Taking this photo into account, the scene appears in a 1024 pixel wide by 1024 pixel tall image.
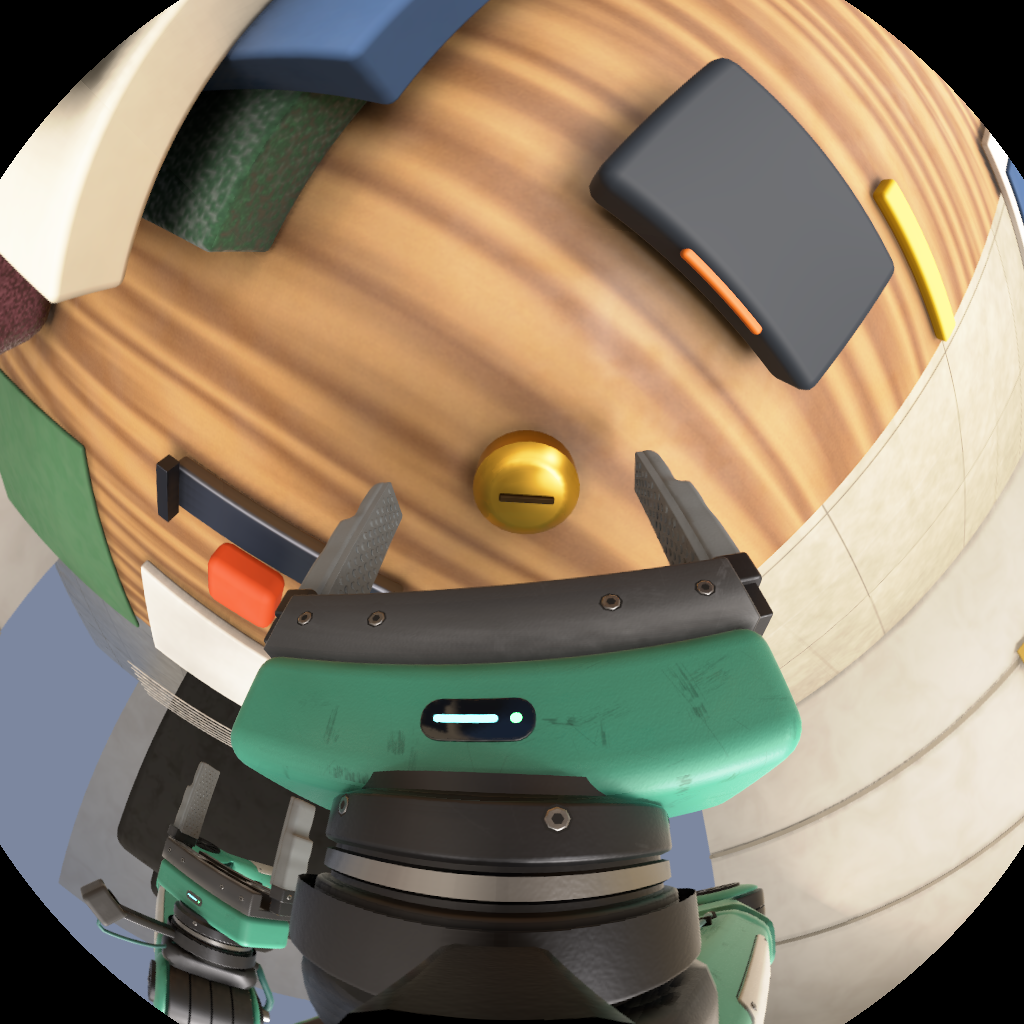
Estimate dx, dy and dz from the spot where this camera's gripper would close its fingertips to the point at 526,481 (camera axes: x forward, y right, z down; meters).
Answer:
(0.017, 0.007, -0.003)

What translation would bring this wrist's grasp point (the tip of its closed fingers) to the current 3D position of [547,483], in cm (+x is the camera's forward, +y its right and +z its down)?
(1.7, 1.7, -0.2)

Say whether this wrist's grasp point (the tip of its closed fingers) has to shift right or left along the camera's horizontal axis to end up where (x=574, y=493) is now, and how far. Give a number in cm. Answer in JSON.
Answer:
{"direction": "right", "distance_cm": 3.2}

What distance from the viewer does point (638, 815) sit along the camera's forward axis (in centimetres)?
3.7

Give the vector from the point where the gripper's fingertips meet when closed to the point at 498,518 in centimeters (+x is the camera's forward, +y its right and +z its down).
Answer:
(3.0, -0.7, 1.6)

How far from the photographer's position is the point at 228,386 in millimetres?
171

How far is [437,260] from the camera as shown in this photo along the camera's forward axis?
0.141 m

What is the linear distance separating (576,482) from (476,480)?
2.01 inches

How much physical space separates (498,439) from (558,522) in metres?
0.055

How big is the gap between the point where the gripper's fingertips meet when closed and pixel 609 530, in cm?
8.8

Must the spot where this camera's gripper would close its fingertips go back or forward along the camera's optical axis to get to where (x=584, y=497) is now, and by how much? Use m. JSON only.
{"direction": "forward", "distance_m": 0.047}

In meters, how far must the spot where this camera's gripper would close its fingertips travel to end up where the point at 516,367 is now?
0.059

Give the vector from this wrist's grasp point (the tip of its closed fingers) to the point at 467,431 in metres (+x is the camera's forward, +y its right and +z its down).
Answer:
(0.026, -0.024, -0.030)

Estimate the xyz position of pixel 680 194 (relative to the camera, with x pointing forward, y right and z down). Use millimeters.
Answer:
(83, 58, -109)

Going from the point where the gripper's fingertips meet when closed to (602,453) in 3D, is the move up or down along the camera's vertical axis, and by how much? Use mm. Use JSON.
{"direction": "up", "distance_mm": 20}

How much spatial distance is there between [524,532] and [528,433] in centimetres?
5.4

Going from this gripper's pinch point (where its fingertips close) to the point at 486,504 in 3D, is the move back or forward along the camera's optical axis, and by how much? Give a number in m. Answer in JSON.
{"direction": "forward", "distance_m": 0.026}

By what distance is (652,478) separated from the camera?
133 mm

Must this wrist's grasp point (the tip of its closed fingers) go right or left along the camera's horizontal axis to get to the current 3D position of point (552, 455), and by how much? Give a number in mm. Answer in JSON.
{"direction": "right", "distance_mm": 19}

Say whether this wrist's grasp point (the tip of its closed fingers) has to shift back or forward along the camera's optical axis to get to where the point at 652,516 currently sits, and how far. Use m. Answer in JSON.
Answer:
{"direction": "back", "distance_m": 0.029}
